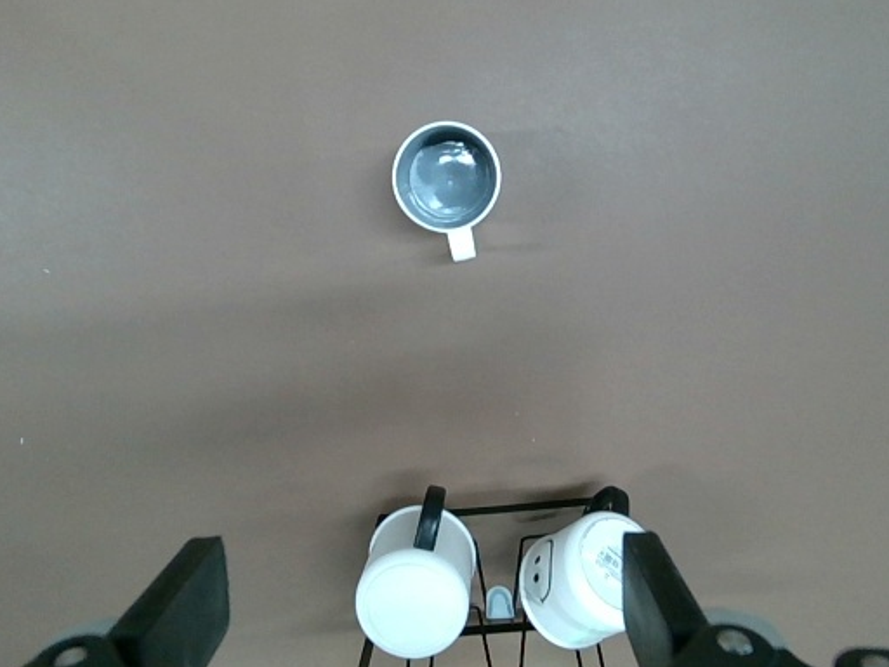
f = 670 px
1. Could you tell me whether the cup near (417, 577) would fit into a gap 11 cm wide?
Yes.
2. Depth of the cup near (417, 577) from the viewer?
About 19.7 in.
